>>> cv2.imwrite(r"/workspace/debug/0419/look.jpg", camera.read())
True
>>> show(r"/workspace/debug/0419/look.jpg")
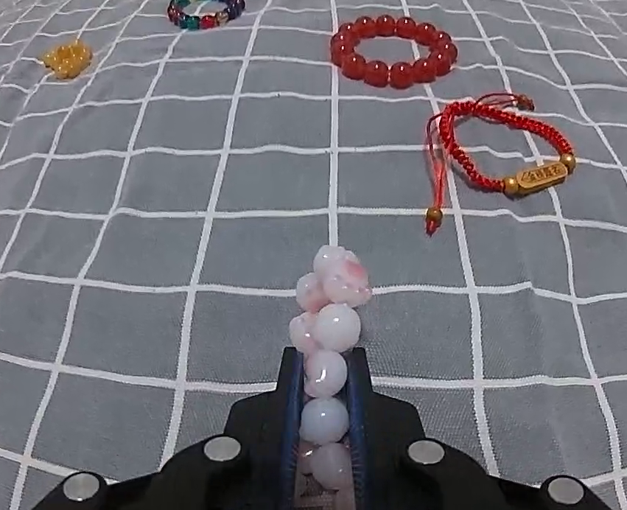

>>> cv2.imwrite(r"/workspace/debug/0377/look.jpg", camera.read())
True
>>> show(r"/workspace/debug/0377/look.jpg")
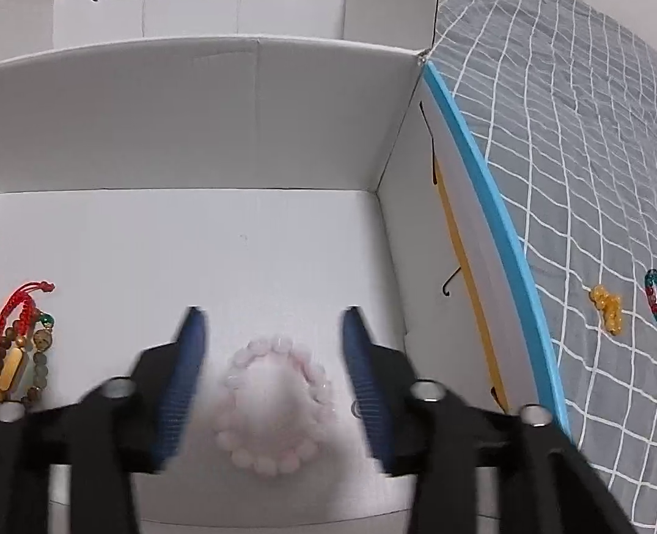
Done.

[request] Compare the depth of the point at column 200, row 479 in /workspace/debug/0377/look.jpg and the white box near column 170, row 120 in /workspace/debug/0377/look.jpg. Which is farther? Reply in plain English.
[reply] Measured from the camera, the farther of the point at column 200, row 479 in /workspace/debug/0377/look.jpg and the white box near column 170, row 120 in /workspace/debug/0377/look.jpg is the white box near column 170, row 120 in /workspace/debug/0377/look.jpg.
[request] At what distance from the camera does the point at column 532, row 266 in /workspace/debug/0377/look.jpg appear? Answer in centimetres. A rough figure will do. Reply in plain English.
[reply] Relative to the camera, the point at column 532, row 266 in /workspace/debug/0377/look.jpg sits at a depth of 27 centimeters.
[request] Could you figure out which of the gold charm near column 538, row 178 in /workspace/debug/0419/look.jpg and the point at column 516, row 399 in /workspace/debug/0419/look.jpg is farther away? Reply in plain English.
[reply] Between the gold charm near column 538, row 178 in /workspace/debug/0419/look.jpg and the point at column 516, row 399 in /workspace/debug/0419/look.jpg, the one lying at greater depth is the gold charm near column 538, row 178 in /workspace/debug/0419/look.jpg.
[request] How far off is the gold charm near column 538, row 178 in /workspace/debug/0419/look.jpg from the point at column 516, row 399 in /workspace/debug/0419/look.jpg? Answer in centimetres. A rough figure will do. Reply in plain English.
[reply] The Euclidean distance from the point at column 516, row 399 in /workspace/debug/0419/look.jpg to the gold charm near column 538, row 178 in /workspace/debug/0419/look.jpg measures 10 centimeters.
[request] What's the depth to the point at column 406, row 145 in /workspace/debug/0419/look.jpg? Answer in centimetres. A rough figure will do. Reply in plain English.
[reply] The point at column 406, row 145 in /workspace/debug/0419/look.jpg sits 20 centimeters from the camera.
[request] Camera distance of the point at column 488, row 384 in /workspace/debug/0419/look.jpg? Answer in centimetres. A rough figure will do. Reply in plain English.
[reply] The point at column 488, row 384 in /workspace/debug/0419/look.jpg sits 13 centimeters from the camera.
